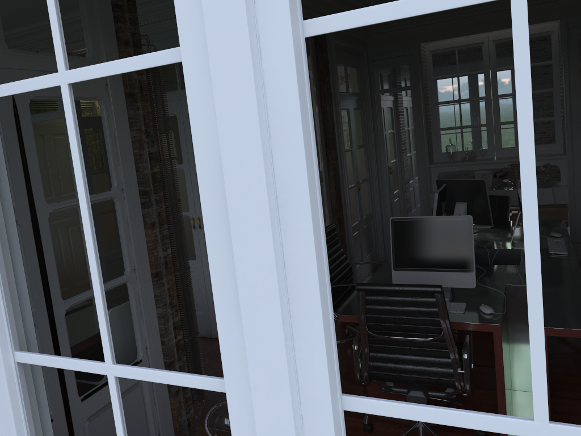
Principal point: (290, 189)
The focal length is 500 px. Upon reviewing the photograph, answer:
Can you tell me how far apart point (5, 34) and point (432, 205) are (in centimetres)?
494

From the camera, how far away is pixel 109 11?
250cm

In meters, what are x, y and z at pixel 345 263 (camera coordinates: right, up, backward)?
(0.44, -0.60, -4.07)

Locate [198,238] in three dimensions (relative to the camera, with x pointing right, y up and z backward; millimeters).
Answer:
(-830, -439, -4521)

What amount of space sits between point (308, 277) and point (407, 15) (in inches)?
14.7

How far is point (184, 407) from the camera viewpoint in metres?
2.85

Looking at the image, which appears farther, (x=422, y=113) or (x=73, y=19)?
(x=422, y=113)

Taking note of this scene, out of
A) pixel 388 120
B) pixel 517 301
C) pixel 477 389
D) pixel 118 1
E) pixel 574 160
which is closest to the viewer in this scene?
pixel 118 1

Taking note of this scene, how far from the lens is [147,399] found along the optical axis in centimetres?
263

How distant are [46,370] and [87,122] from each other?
3.62 feet

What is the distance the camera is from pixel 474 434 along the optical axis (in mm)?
2845

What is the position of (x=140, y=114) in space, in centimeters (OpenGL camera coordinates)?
(-79, 40, -265)

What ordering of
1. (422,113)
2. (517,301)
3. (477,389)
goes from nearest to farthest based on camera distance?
(517,301), (477,389), (422,113)

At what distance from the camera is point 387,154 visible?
709cm

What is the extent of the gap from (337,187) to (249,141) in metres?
4.36

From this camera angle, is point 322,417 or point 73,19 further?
point 73,19

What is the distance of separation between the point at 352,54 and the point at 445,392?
411 cm

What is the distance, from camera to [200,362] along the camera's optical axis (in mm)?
2973

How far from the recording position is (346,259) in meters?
4.11

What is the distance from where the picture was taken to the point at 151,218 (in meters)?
2.69

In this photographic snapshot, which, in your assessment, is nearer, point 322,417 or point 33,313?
point 322,417

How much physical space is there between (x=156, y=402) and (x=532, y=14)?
5.28m

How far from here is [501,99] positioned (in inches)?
237
